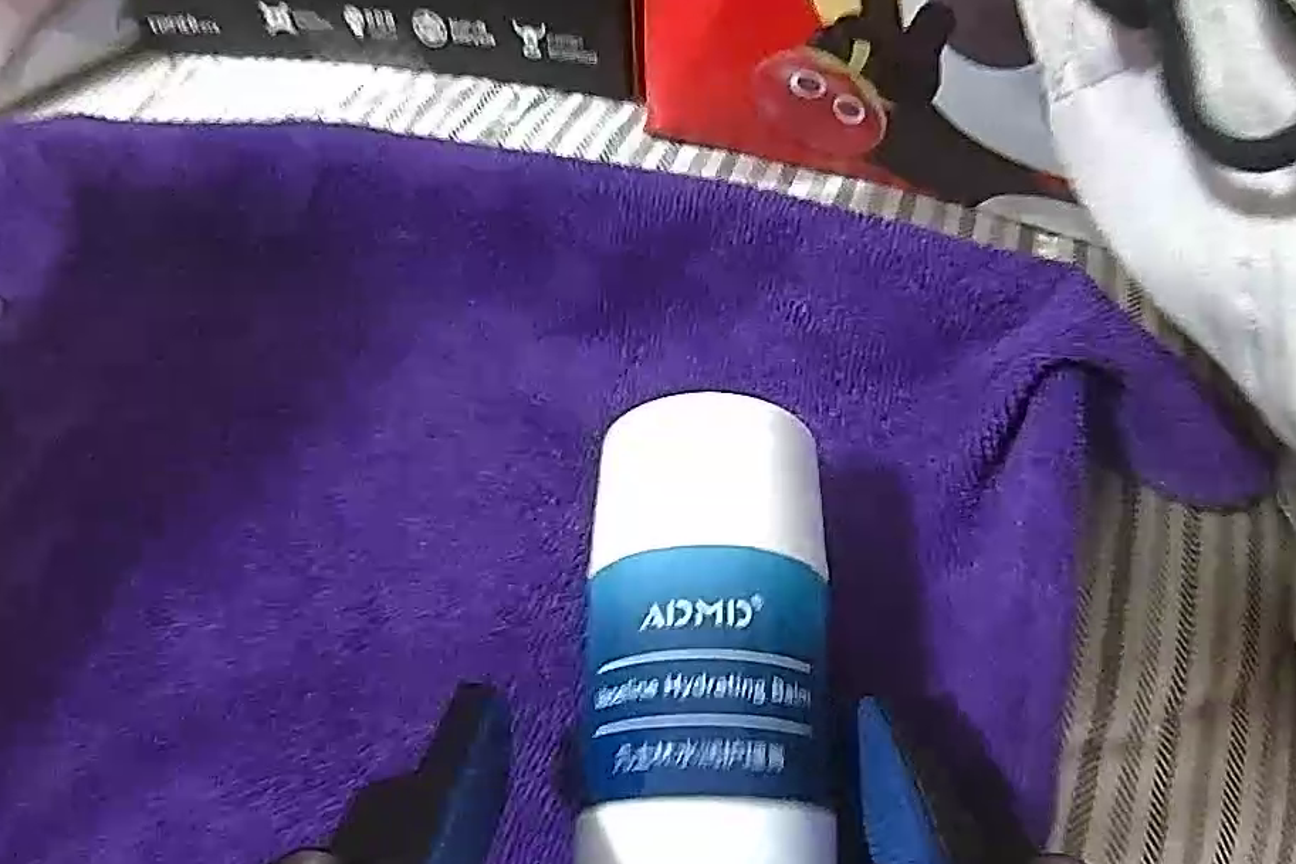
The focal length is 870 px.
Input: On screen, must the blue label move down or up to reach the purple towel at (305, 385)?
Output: Up.
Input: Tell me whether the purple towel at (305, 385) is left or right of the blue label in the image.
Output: Left.
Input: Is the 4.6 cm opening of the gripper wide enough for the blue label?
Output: Yes.
